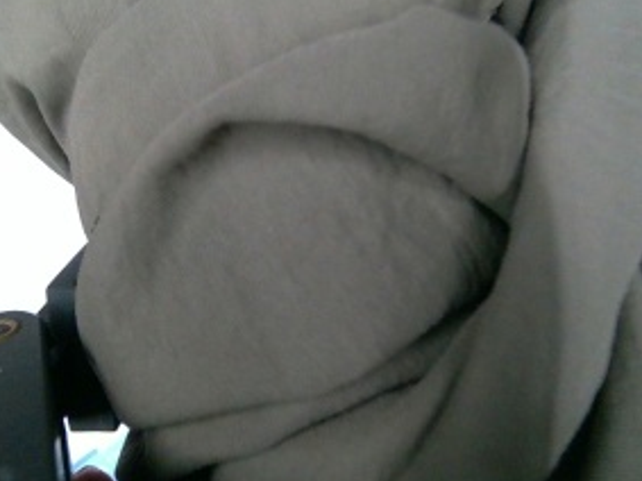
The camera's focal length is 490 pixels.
Prompt: how far away is the cloth at 321,214 from the camera in this shot
Response: 6.5 cm.

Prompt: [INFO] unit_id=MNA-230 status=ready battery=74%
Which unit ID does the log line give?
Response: The unit ID is MNA-230.

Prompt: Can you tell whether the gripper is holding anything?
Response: It isn't clear whether it is holding anything, though a black part at the left edge is right up against the material.

Prompt: I'm wondering how far the cloth at 321,214 is from pixel 173,51.
Response: 3.5 cm.

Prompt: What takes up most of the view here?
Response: Folded, draped fabric fills most of the view.

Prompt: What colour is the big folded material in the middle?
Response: It is a brownish grey.

